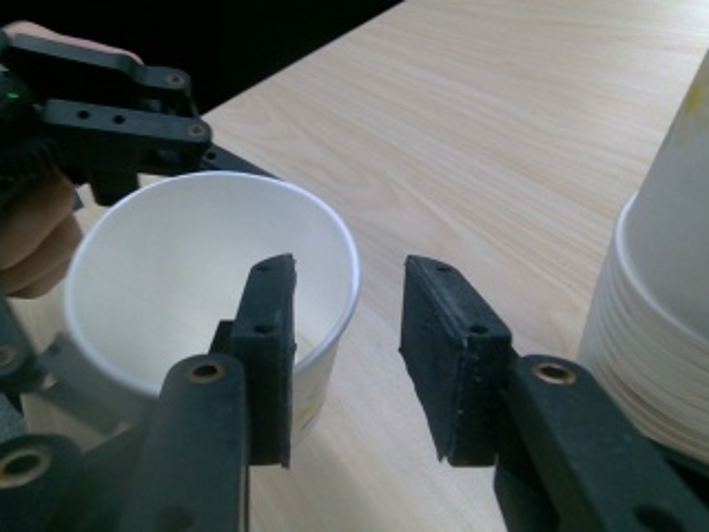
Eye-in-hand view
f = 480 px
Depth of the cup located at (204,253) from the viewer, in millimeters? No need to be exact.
143 millimetres
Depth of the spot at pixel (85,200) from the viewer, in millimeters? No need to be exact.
391 millimetres
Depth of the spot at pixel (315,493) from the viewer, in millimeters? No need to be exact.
205 millimetres
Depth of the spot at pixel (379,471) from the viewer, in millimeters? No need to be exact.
207 millimetres
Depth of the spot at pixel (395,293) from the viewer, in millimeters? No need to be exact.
267 millimetres
